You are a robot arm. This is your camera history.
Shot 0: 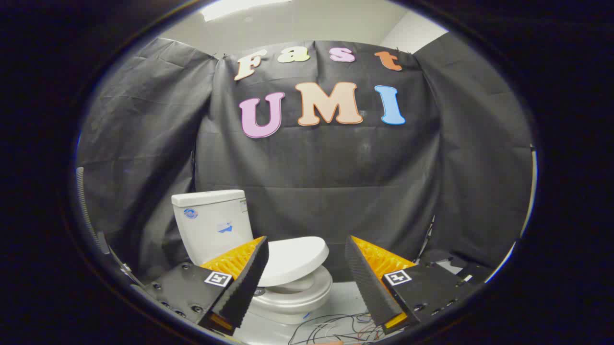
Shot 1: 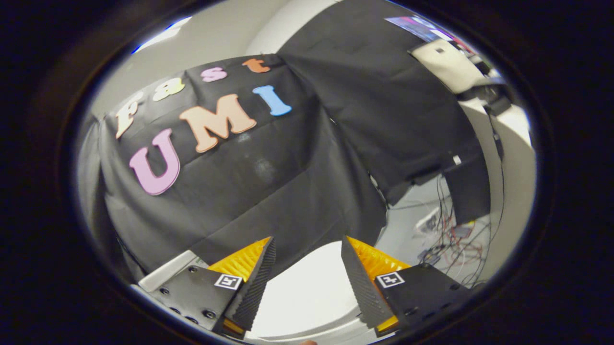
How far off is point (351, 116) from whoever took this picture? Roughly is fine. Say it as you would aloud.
Ninety-one centimetres
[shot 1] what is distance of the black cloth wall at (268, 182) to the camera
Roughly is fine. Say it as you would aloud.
Seventy-four centimetres
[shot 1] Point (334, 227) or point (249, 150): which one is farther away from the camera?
Point (334, 227)
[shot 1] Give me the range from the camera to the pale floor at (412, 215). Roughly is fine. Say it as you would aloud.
Seventy-three centimetres
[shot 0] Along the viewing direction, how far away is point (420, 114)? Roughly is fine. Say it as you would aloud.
Seventy centimetres
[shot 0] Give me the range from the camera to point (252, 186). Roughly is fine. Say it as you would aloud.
Eighty-five centimetres
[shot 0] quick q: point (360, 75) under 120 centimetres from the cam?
Yes
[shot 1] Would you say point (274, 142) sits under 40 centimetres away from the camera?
No
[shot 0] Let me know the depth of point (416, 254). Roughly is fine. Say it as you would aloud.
Seventy-five centimetres
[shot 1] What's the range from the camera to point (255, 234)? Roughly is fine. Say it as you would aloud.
Sixty-five centimetres
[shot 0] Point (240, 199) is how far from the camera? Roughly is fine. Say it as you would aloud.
Sixty-five centimetres
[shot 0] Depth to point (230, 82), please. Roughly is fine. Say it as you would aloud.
Eighty-one centimetres
